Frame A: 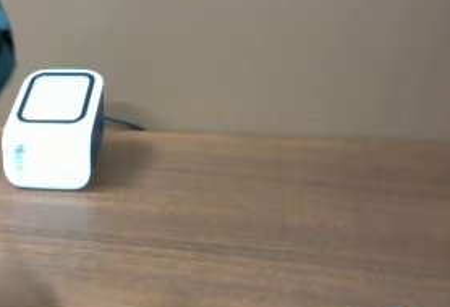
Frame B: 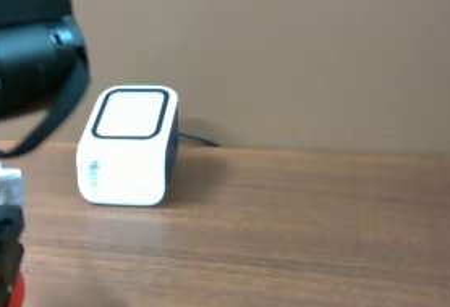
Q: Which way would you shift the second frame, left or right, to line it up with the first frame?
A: left
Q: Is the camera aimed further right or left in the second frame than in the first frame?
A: left
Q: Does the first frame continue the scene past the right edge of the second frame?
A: yes
